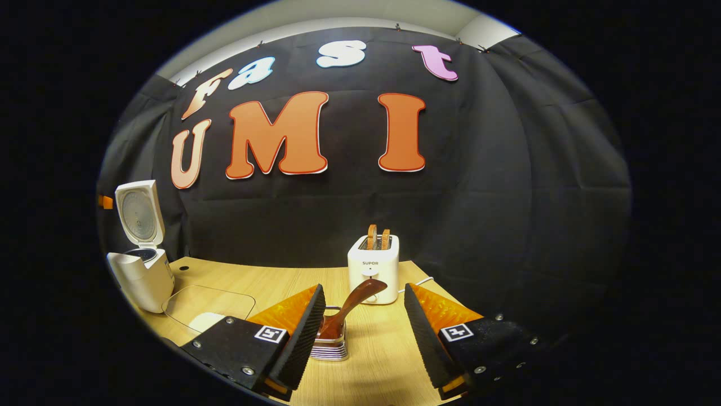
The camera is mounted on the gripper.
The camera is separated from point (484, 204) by 53.9 cm.
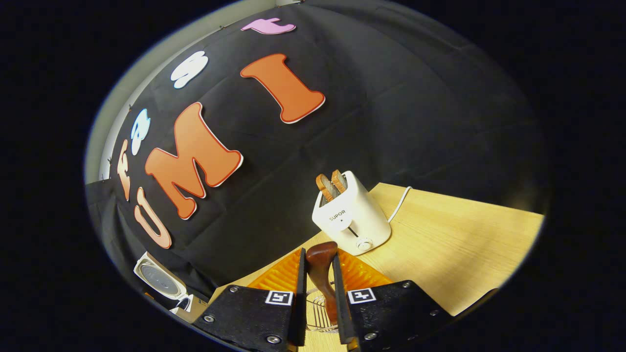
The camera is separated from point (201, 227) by 40.2 cm.
